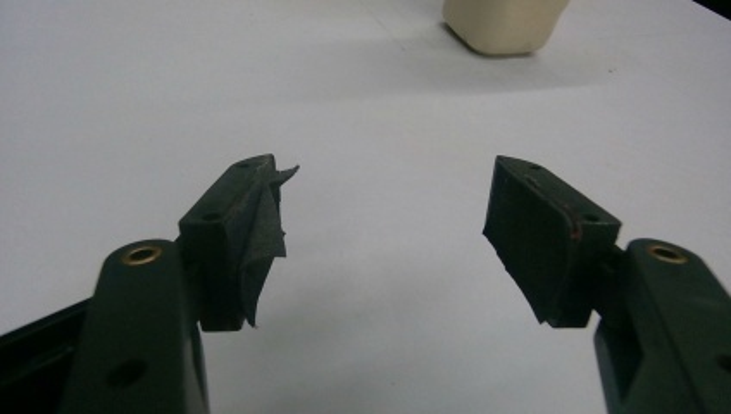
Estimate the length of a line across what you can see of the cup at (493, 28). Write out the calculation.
Real size ≈ 8.8 cm
Opposite edges: (449, 28), (554, 28)
Size in pixels = 554 − 449 = 105 px
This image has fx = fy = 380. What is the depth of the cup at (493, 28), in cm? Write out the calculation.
Distance from the camera = focal length × real size / size in pixels = 380 × 8.8 / 105 = 31.8 cm
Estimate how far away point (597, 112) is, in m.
0.293
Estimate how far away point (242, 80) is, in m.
0.244
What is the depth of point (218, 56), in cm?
25.8
